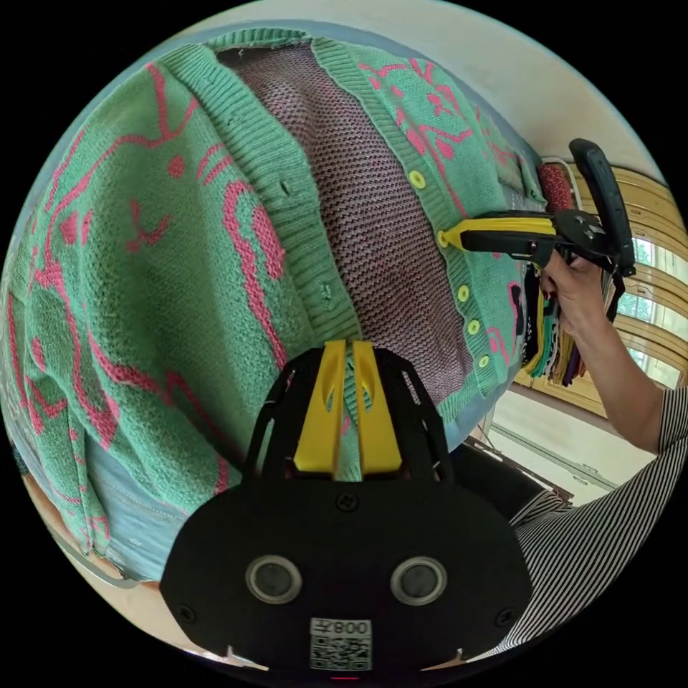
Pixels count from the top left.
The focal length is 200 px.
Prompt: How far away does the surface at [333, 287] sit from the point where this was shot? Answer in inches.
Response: 5.8in

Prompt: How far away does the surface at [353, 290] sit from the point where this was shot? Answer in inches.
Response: 6.5in

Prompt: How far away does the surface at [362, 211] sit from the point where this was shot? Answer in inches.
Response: 6.0in

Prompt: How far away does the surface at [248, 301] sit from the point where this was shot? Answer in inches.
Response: 4.6in

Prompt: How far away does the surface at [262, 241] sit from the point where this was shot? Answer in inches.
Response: 4.2in

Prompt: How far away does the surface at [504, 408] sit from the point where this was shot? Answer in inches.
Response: 67.6in

